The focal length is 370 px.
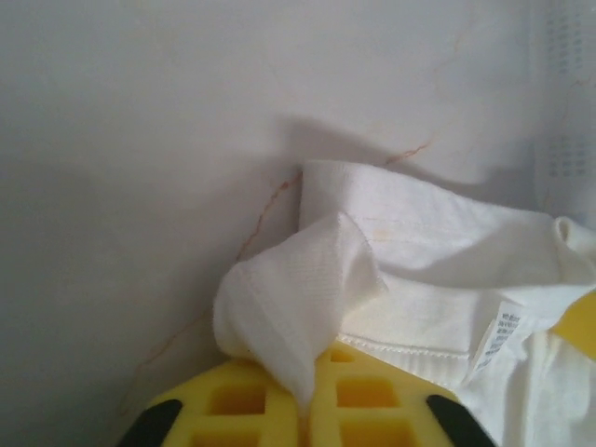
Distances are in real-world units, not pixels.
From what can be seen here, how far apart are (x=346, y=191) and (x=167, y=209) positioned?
4.5cm

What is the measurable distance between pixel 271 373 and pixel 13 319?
0.150 ft

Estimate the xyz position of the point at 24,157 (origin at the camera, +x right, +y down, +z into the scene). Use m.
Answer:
(-0.046, -0.011, 0.062)

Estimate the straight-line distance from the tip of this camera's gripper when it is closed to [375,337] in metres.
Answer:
0.02

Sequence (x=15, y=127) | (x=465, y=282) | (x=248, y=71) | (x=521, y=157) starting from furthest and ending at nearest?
1. (x=521, y=157)
2. (x=465, y=282)
3. (x=248, y=71)
4. (x=15, y=127)

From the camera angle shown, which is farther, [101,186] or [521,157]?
[521,157]

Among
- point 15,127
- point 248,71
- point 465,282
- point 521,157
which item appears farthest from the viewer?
point 521,157

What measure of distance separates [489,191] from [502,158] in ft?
0.07

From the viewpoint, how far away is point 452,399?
0.208 feet

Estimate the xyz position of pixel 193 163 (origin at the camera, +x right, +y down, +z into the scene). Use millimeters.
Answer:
(-23, -13, 80)

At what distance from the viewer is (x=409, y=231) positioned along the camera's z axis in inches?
4.44

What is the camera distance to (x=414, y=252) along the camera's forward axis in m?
0.12

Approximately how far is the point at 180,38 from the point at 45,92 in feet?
0.10

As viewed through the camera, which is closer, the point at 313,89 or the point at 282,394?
the point at 282,394

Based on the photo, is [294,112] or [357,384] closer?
[357,384]

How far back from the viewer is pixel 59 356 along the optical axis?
0.213 feet

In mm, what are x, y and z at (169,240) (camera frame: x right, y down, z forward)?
(-27, 4, 77)

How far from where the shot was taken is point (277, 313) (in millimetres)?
74

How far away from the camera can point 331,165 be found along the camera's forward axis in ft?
0.31

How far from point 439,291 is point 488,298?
0.069ft

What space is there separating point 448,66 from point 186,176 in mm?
116

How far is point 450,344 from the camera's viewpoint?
0.374ft

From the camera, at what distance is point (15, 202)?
61mm

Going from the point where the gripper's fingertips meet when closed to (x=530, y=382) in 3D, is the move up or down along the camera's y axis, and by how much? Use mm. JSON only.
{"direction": "down", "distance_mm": 33}

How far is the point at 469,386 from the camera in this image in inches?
5.05

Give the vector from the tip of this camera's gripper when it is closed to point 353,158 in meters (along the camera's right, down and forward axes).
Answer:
(0.015, -0.054, 0.017)

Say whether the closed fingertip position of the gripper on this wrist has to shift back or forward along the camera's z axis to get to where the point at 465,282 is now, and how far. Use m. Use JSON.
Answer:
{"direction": "forward", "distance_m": 0.032}
